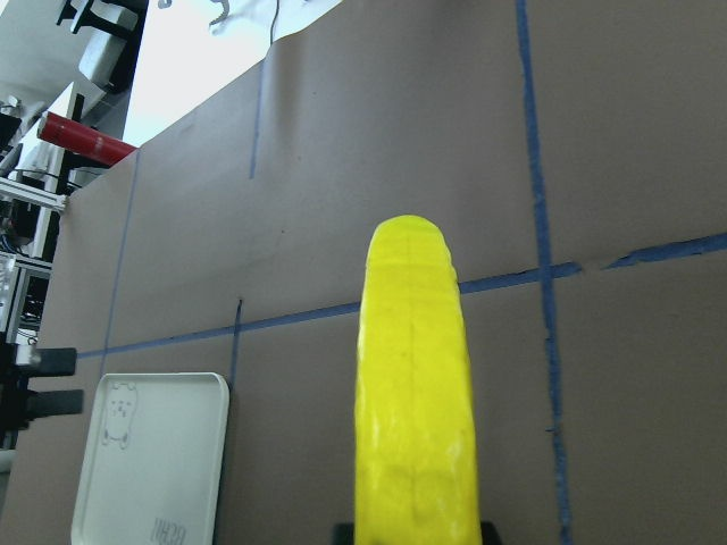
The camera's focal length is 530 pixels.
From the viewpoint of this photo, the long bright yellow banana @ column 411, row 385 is 120 mm away.
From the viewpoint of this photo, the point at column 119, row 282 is 948 mm away.
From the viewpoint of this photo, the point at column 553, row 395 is 367 mm away.
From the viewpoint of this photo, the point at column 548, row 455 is 360 mm away.
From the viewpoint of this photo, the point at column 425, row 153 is 505 mm away.
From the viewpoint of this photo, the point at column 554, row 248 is 392 mm away.
